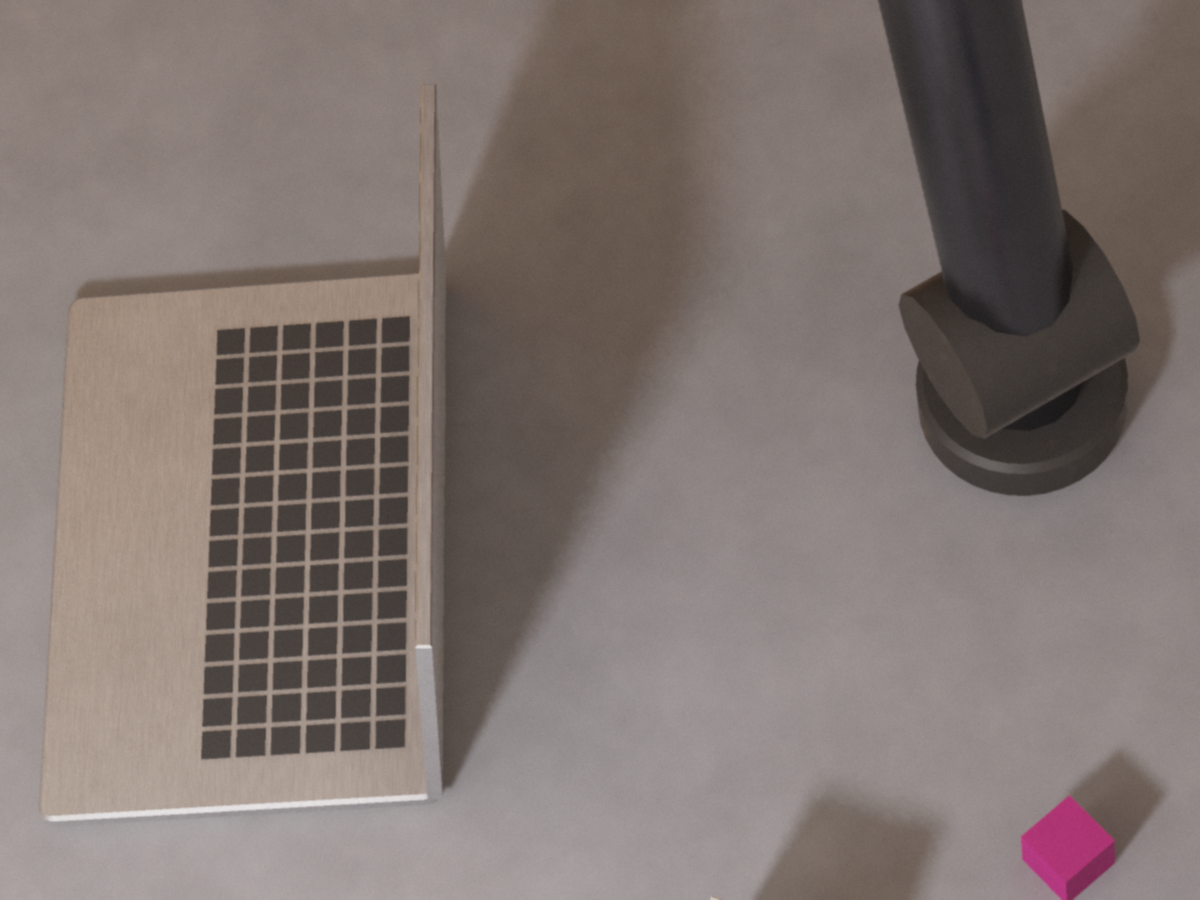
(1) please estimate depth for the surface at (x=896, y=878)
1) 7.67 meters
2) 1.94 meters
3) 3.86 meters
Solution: 2)
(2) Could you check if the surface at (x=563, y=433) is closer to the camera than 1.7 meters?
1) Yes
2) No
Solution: 2)
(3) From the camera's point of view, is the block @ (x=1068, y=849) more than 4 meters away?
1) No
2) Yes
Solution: 1)
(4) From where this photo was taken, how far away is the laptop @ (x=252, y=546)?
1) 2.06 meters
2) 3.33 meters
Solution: 1)
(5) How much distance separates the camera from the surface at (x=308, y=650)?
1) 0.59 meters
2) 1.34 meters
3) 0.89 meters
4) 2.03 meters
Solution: 4)
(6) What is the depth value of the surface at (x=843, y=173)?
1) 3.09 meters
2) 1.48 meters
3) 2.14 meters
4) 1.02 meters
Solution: 3)
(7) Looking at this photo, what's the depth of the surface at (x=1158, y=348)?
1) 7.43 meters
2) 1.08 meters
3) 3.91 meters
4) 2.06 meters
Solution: 4)
